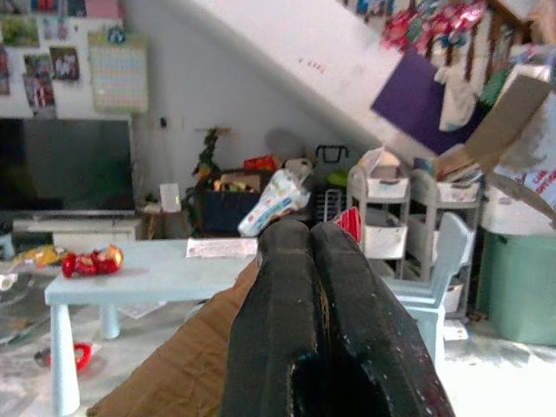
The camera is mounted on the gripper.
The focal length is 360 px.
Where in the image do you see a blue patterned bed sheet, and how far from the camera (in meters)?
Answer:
I can't see the blue patterned bed sheet here.
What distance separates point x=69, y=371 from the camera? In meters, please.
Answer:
1.094 meters
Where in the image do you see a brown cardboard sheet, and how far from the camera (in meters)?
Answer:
x=187, y=366, 0.096 meters
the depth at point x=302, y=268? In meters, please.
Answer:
0.070 meters
